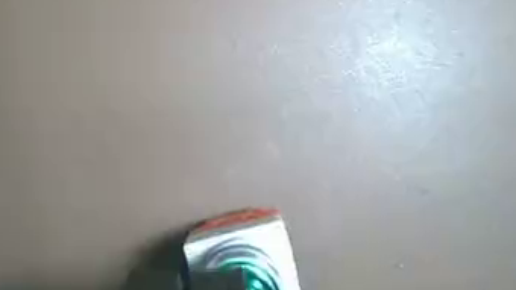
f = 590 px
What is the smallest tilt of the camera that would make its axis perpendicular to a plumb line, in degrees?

84 degrees.

